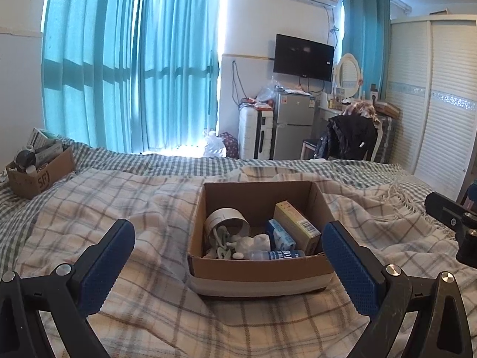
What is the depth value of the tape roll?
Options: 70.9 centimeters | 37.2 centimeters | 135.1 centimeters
37.2 centimeters
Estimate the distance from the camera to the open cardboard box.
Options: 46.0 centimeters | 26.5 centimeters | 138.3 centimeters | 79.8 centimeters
26.5 centimeters
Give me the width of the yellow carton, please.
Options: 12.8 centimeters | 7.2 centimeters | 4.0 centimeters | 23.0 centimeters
4.0 centimeters
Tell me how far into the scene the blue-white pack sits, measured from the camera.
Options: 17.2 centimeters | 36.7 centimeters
36.7 centimeters
